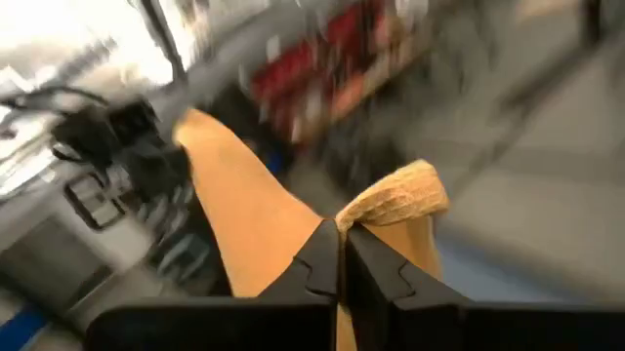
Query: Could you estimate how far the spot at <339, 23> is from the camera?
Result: Roughly 338 cm from the viewpoint.
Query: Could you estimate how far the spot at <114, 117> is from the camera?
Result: Roughly 32 cm from the viewpoint.
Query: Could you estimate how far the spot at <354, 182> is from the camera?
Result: Roughly 241 cm from the viewpoint.
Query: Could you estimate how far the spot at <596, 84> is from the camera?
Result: Roughly 214 cm from the viewpoint.
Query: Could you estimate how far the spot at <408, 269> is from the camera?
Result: Roughly 7 cm from the viewpoint.
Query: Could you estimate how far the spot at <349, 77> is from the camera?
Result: Roughly 348 cm from the viewpoint.
